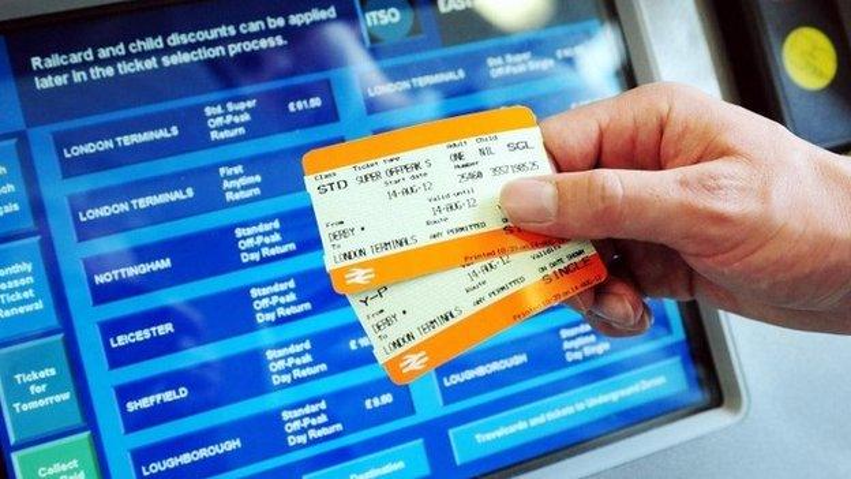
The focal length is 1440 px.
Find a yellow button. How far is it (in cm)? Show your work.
Location: (809, 57)
Edge pixels: (798, 27), (821, 89)
Apparent size = sqrt((821 - 798)^2 + (89 - 27)^2) = 66 px
Physical size: about 4.0 cm
Distance from the camera = focal length * physical size / apparent size = 1440 * 4.0 / 66 = 87.3 cm
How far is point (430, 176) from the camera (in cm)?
69.1
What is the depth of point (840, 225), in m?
0.73
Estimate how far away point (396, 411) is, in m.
0.81
